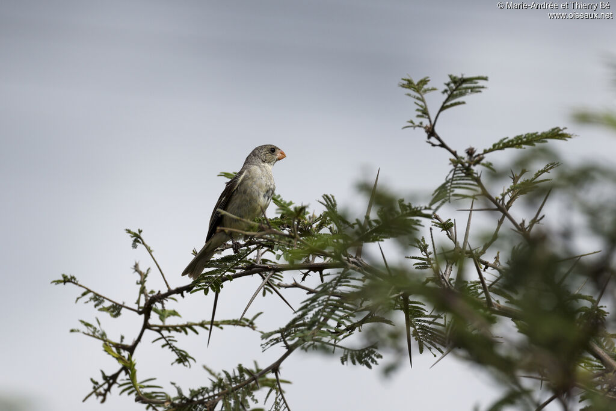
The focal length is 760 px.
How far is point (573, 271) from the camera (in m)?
0.232
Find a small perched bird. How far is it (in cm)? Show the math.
Position in the image: (239, 202)
Edges: (190, 277), (277, 147)
Apparent size = sqrt((277 - 190)^2 + (277 - 147)^2) = 156 px
Actual size ≈ 11.0 cm
Depth = focal length * actual size / apparent size = 760 * 11.0 / 156 = 53.6 cm
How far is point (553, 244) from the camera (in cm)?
22.7
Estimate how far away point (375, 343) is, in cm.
30.7
